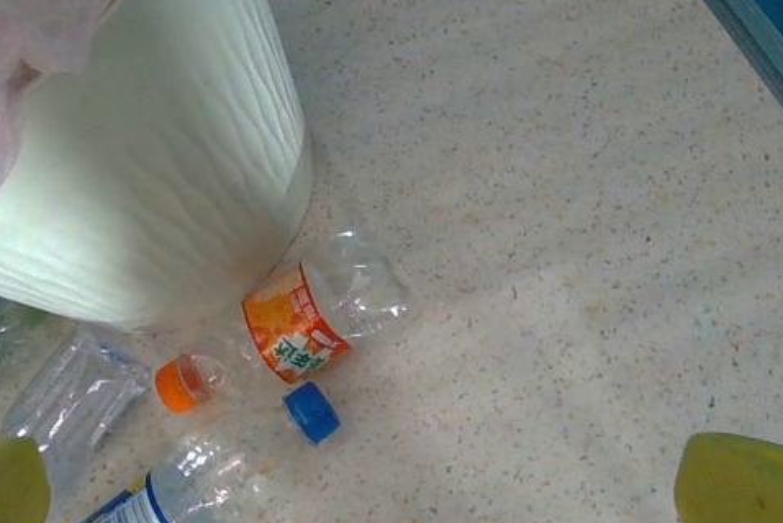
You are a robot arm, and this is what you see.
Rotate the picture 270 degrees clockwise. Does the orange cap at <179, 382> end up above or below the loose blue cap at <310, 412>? below
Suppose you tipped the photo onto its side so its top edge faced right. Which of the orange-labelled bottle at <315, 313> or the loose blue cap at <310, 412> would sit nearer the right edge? the orange-labelled bottle
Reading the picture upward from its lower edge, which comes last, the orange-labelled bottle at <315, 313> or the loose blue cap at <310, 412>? the orange-labelled bottle
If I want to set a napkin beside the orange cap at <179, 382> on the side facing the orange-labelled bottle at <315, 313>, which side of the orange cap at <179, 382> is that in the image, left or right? right
